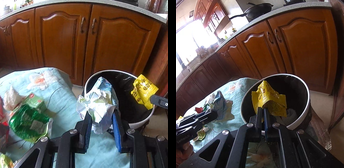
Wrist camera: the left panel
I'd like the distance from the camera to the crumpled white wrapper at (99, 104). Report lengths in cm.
11.2
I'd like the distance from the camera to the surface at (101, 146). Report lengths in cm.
18.5
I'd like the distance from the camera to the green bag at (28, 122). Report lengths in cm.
16.8
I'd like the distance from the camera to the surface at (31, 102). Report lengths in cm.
21.4
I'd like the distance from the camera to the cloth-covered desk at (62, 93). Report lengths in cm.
30.0
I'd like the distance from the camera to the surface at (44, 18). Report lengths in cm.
60.9
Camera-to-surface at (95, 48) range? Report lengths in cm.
67.5
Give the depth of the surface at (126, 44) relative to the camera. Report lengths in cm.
58.5
